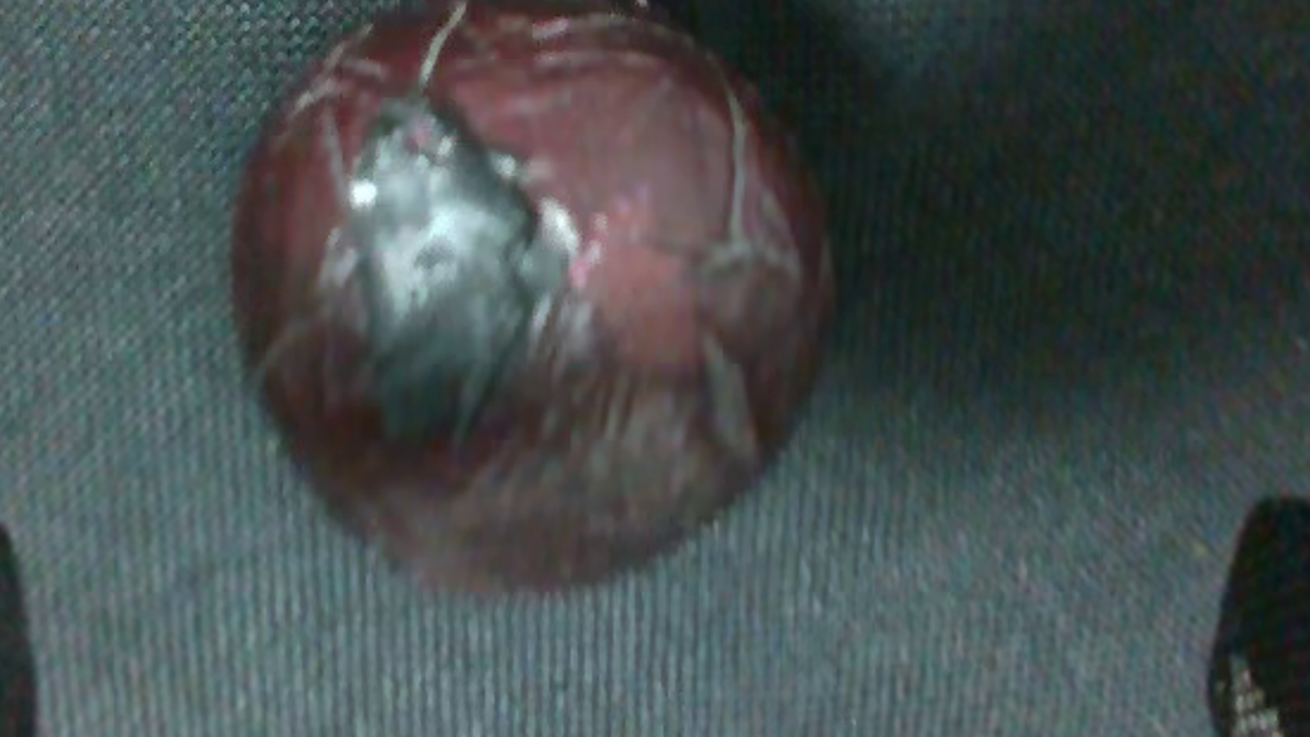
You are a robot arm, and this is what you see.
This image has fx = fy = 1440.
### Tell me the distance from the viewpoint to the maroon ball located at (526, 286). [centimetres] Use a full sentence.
From the viewpoint of this photo, the maroon ball located at (526, 286) is 11.9 centimetres away.

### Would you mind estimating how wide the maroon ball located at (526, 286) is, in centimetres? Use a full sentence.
In reality, the maroon ball located at (526, 286) is 5.3 centimetres wide.

